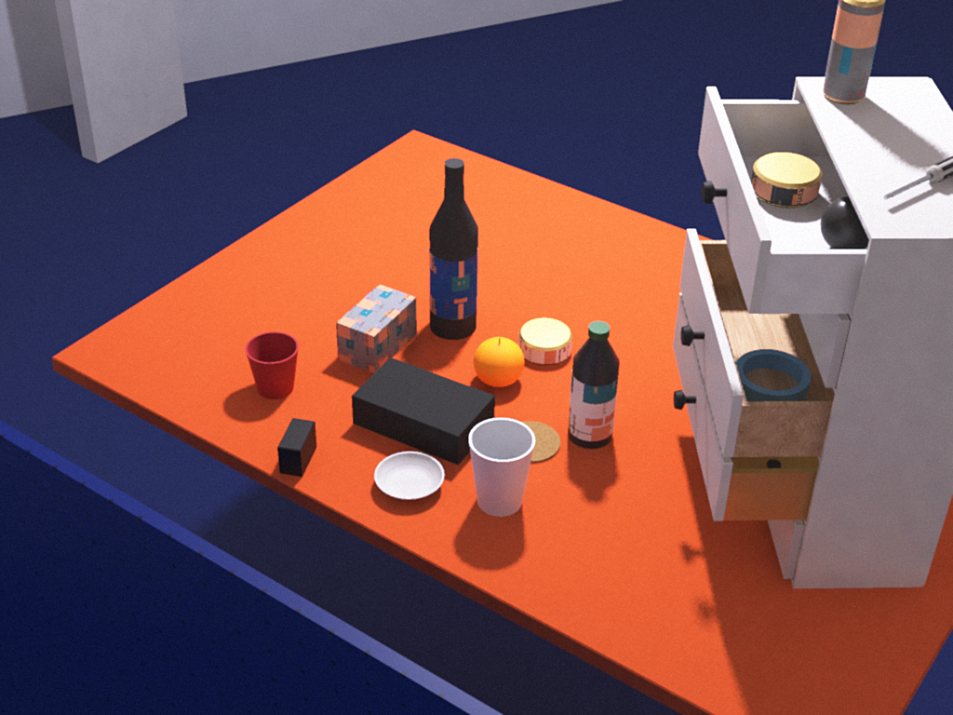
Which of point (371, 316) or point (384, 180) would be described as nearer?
point (371, 316)

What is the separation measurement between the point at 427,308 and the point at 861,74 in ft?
2.797

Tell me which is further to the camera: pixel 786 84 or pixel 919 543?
pixel 786 84

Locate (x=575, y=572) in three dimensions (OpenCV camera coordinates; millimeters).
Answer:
(130, 282, 1833)

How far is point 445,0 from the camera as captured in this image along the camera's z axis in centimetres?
519.2

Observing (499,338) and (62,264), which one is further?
(62,264)

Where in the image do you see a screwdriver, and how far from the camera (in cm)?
(931,175), 156.8 cm

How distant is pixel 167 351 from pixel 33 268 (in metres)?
1.971

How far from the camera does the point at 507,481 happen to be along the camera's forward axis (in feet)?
6.112

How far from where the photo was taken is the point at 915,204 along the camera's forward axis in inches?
60.75

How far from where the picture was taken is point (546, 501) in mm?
1938

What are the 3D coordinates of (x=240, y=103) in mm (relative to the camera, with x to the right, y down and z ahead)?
(-812, -873, 4800)

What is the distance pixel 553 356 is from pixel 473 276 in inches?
6.90

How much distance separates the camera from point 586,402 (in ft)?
6.483

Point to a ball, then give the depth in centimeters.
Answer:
(843,226), 161.0 centimeters

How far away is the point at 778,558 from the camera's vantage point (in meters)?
1.845

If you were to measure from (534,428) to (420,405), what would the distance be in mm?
176

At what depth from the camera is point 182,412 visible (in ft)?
6.810

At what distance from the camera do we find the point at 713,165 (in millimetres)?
1742
